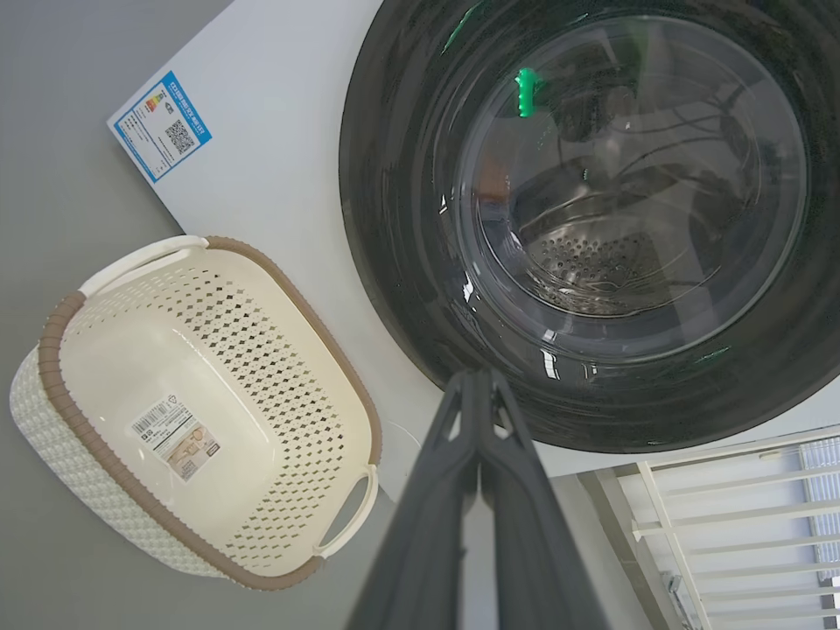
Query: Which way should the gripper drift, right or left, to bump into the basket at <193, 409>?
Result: left
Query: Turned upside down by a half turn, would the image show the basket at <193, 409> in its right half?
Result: yes
